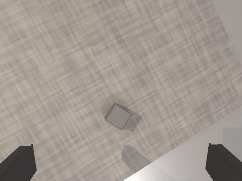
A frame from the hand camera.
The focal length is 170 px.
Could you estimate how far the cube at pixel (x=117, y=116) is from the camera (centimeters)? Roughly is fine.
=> Roughly 16 cm
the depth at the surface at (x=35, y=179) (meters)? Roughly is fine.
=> Roughly 0.17 m
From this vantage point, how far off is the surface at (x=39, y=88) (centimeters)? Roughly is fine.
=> Roughly 17 cm
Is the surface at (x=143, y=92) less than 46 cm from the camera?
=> Yes
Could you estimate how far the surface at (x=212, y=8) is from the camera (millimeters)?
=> Roughly 198 mm
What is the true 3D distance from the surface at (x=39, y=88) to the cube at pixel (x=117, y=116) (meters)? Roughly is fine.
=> Roughly 0.08 m
